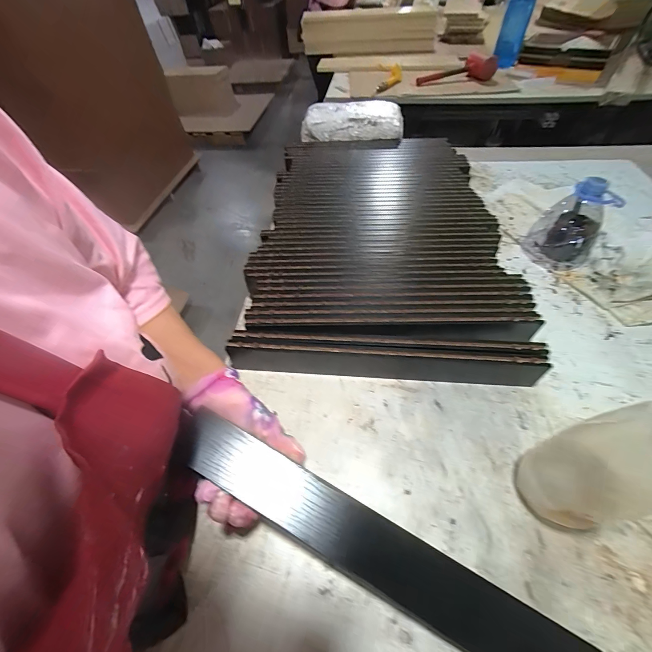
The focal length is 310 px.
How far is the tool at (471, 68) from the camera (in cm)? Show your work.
Opposite edges: (417, 77), (496, 71)
True span parallel to the image plane ≈ 32.0 cm
Span in the image = sqrt((496 - 417)^2 + (77 - 71)^2) = 79 px
Depth = focal length * true span / span in the image = 310 * 32.0 / 79 = 125.6 cm
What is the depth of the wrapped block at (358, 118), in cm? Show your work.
Opposite edges: (301, 123), (403, 118)
True span parallel to the image plane ≈ 25.8 cm
Span in the image = sqrt((403 - 301)^2 + (123 - 118)^2) = 102 px
Depth = focal length * true span / span in the image = 310 * 25.8 / 102 = 78.4 cm
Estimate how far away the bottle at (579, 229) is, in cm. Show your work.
Opposite edges: (609, 184), (533, 261)
True span parallel to the image plane ≈ 17.5 cm
Span in the image = sqrt((609 - 533)^2 + (261 - 184)^2) = 108 px
Depth = focal length * true span / span in the image = 310 * 17.5 / 108 = 50.2 cm
